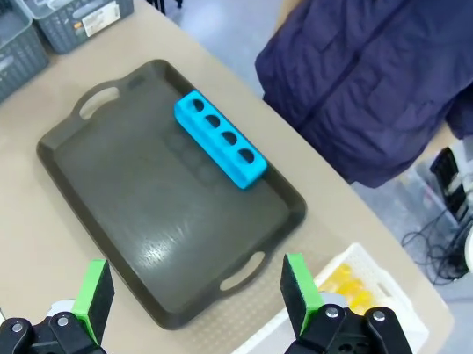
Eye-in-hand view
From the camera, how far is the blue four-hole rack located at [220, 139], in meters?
Roughly 0.482 m.

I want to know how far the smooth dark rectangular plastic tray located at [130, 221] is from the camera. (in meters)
The camera is 0.490 m from the smooth dark rectangular plastic tray located at [130, 221].

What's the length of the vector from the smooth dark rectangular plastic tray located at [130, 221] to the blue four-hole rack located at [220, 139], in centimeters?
18.9 cm or so.

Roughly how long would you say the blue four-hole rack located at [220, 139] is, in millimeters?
Around 173 mm, longest side.

